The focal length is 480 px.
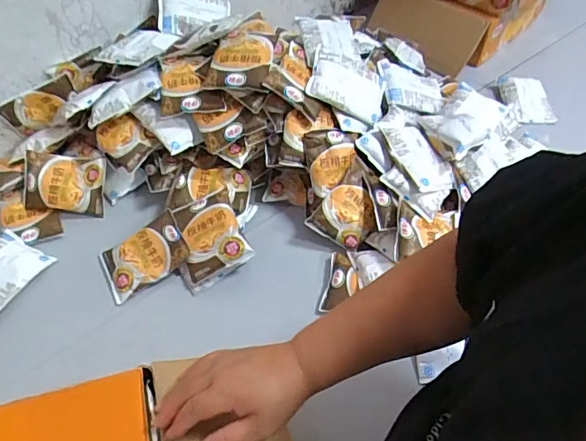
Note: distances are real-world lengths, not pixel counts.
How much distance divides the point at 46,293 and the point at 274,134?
41.0cm

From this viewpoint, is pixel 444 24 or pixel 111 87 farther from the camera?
pixel 444 24

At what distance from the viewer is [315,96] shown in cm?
71.2

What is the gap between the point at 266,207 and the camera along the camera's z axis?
0.792m

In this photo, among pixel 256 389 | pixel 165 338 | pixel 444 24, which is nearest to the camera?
pixel 256 389

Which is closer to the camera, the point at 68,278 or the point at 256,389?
the point at 256,389

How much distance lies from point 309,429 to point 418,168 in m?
0.393

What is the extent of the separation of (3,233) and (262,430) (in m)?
0.550

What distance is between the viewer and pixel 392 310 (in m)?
0.448

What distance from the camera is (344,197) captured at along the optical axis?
717mm

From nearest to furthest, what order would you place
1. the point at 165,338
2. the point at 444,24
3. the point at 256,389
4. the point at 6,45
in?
the point at 256,389 < the point at 165,338 < the point at 6,45 < the point at 444,24

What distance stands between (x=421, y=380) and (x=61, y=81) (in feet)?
2.364

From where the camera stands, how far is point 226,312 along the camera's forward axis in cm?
70.0

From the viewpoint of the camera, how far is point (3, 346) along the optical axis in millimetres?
643

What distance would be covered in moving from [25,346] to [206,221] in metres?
0.294

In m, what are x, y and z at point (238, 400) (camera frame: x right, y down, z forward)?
(-0.050, 0.165, 0.436)

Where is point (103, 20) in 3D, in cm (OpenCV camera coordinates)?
(-32.1, -33.8, 80.7)

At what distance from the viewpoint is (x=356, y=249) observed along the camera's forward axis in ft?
2.405

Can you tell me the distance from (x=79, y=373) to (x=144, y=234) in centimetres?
21.1

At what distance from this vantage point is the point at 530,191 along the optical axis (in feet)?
1.429

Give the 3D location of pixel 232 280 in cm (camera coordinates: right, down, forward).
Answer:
(-9.1, 9.0, 71.7)

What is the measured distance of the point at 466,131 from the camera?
69.1cm

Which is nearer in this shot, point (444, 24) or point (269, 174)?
point (269, 174)
